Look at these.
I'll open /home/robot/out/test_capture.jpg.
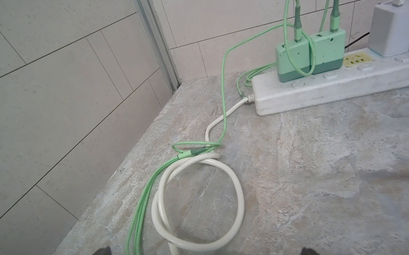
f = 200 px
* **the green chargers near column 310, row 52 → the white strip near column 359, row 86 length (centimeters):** 7.5
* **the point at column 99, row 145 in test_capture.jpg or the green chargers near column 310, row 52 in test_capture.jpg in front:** green chargers near column 310, row 52 in test_capture.jpg
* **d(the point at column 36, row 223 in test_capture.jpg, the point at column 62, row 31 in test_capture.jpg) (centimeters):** 27.8
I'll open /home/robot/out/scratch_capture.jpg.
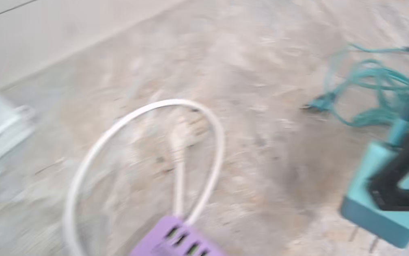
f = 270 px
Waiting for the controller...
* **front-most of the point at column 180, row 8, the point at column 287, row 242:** point at column 287, row 242
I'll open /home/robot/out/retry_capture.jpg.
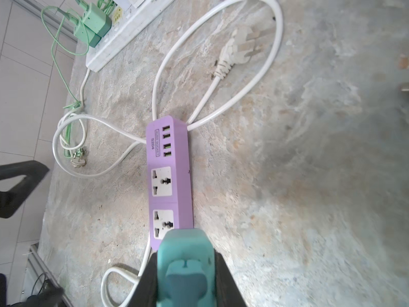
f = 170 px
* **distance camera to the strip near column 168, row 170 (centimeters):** 21.0
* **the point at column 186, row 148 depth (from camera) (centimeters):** 23.0
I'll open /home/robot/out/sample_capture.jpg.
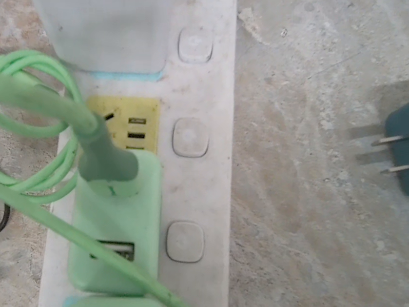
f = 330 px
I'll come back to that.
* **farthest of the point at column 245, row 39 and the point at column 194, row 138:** point at column 245, row 39
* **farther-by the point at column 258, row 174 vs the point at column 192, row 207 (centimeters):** 3.6
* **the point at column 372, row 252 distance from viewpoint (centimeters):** 17.9
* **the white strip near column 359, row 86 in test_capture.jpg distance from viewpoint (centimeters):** 26.4
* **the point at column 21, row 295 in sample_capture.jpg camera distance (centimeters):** 14.5
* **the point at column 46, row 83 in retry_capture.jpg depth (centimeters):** 57.8
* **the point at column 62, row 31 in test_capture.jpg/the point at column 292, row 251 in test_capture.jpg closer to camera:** point at column 292, row 251 in test_capture.jpg
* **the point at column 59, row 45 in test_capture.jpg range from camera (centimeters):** 32.5
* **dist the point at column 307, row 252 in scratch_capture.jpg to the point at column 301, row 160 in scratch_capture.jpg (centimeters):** 9.7
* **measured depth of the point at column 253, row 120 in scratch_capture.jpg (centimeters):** 34.0
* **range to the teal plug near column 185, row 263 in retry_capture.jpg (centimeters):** 7.1
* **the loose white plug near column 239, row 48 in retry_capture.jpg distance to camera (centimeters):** 20.9
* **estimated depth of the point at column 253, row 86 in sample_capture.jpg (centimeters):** 19.3
